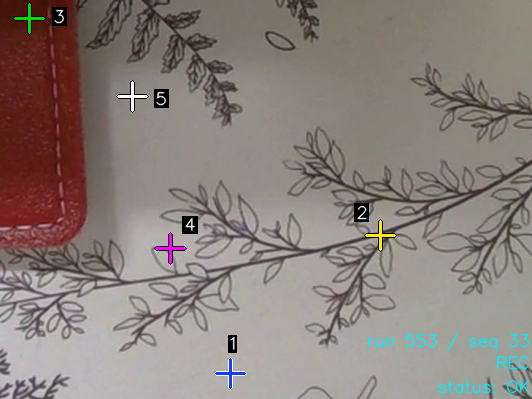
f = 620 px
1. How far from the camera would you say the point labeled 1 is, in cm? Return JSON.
{"value_cm": 10.4}
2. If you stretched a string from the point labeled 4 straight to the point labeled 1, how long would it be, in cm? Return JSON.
{"value_cm": 2.3}
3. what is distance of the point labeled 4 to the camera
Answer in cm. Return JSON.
{"value_cm": 10.1}
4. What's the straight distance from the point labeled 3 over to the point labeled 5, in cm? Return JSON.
{"value_cm": 2.0}
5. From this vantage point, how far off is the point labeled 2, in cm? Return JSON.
{"value_cm": 10.7}
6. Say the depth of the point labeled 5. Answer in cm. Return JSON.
{"value_cm": 9.9}
